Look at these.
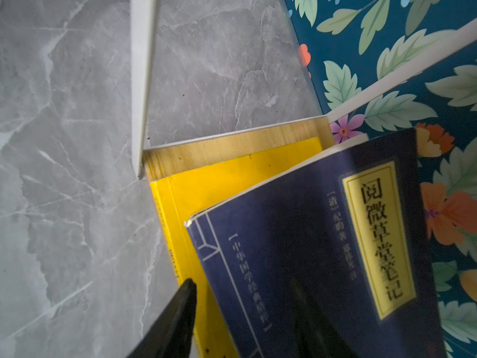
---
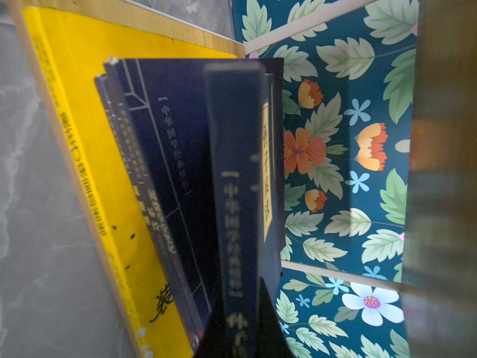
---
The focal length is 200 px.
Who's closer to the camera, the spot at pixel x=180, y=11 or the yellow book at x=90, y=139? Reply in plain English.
The yellow book at x=90, y=139 is the nearer one.
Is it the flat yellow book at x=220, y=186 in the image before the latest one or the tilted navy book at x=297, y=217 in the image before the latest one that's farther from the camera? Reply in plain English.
The flat yellow book sits farther back.
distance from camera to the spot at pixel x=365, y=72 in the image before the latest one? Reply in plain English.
Approximately 25.6cm.
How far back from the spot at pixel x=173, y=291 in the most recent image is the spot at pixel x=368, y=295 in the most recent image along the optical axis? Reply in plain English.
The spot at pixel x=368, y=295 in the most recent image is 21.2cm farther back.
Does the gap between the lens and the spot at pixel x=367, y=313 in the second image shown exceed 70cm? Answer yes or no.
No.
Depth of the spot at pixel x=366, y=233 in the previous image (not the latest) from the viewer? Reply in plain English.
12.0cm, roughly.
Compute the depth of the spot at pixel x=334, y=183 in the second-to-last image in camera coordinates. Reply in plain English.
Approximately 11.2cm.
